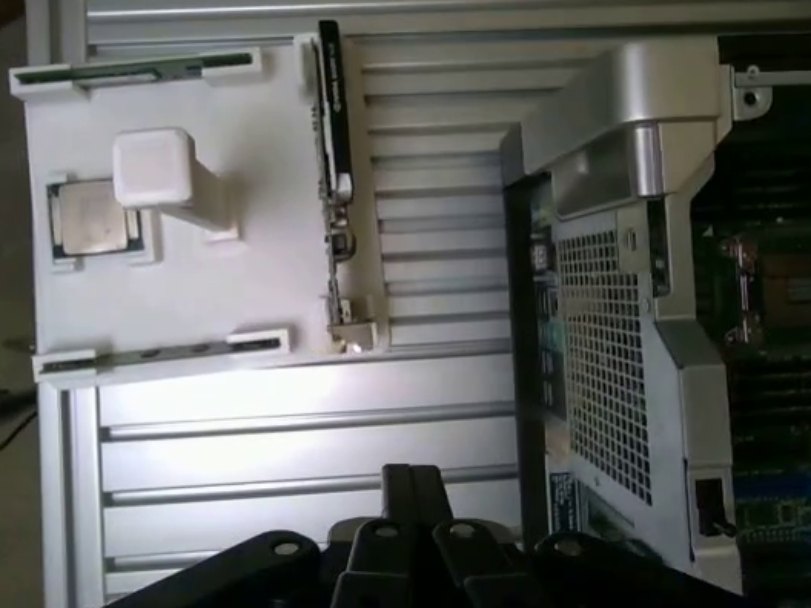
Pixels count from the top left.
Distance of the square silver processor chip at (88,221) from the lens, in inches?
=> roughly 13.8in
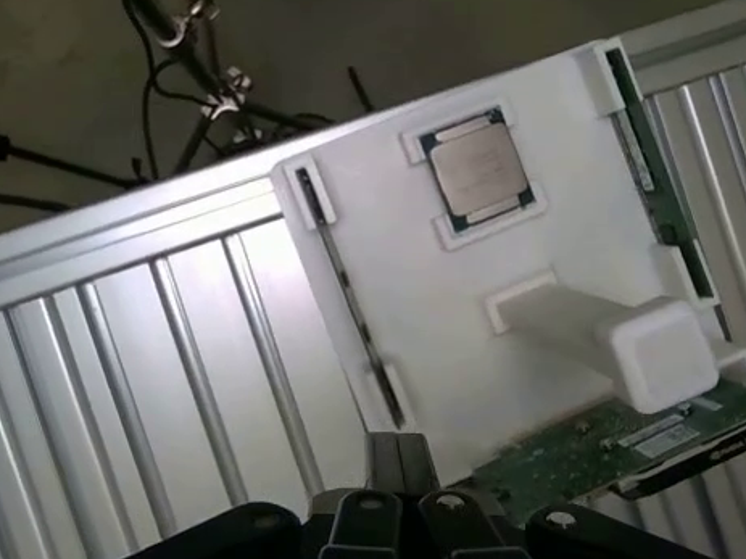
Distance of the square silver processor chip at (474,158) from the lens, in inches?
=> roughly 12.6in
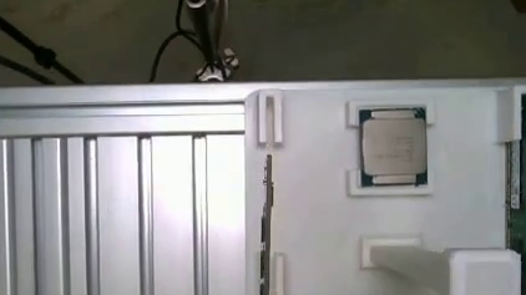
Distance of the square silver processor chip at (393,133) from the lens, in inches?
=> roughly 12.8in
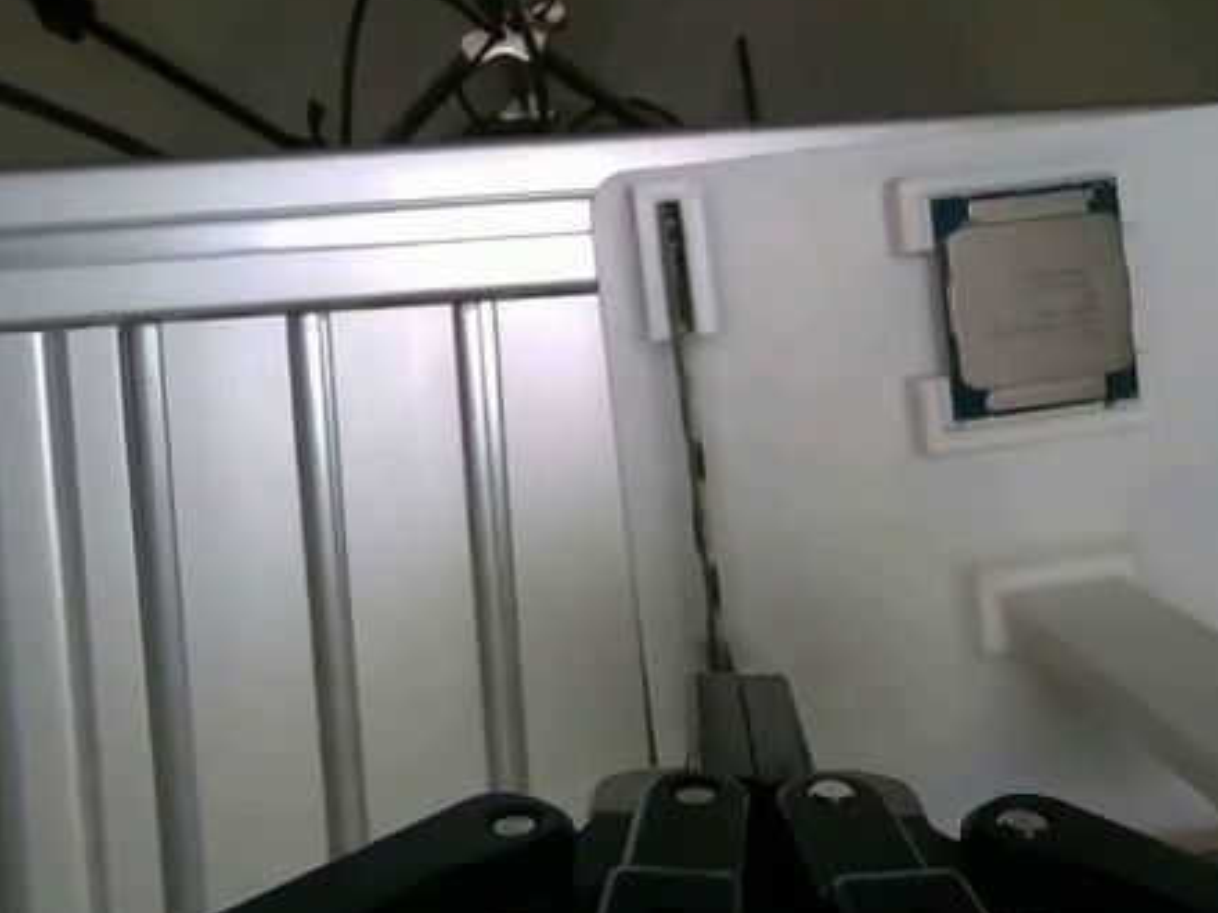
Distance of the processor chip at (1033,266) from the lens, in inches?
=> roughly 9.9in
